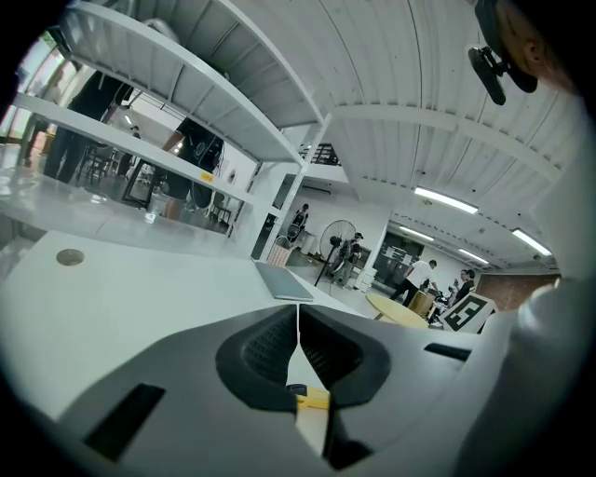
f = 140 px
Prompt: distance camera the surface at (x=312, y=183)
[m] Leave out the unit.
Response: 5.21

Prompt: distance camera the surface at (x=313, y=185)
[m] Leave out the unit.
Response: 5.21

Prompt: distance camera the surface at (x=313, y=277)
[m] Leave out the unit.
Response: 3.57

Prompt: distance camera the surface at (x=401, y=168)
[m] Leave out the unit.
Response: 2.34

